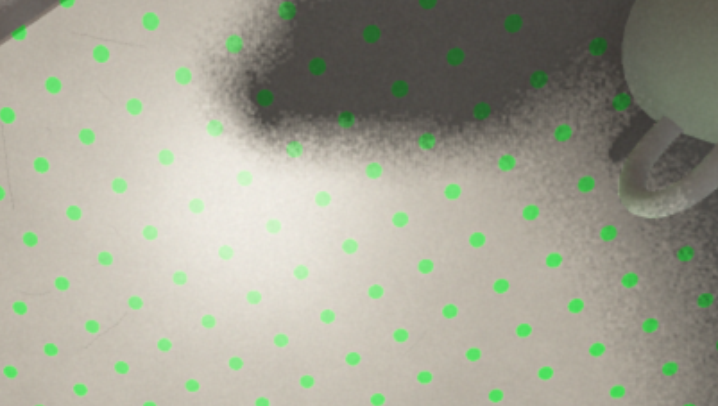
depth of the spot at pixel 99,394 35.9cm
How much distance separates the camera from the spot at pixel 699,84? 27.8cm
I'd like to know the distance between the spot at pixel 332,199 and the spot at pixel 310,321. 6.1cm
